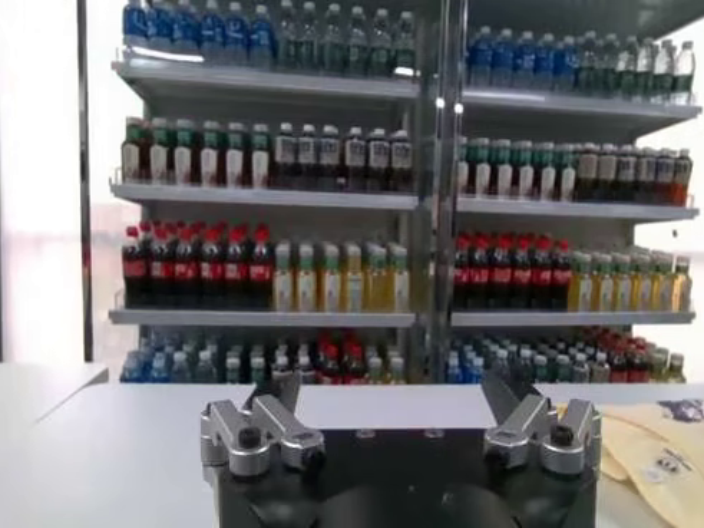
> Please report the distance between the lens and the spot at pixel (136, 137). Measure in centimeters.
About 136.6 cm.
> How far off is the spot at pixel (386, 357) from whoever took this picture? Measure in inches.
About 61.6 in.
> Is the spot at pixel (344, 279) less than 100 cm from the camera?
No.
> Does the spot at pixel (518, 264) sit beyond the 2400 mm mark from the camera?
No.
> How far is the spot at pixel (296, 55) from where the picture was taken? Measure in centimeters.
About 142.9 cm.
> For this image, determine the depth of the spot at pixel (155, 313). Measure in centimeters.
About 134.9 cm.
